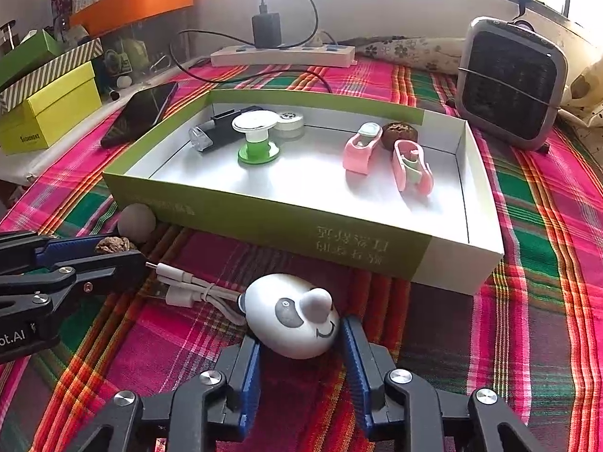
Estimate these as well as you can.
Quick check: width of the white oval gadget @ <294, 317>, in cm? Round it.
Approximately 4 cm.
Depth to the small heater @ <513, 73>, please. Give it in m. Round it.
Looks like 0.19 m.
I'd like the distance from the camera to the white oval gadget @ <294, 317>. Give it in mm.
Roughly 105 mm from the viewpoint.
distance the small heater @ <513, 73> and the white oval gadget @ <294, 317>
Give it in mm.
That's roughly 305 mm.
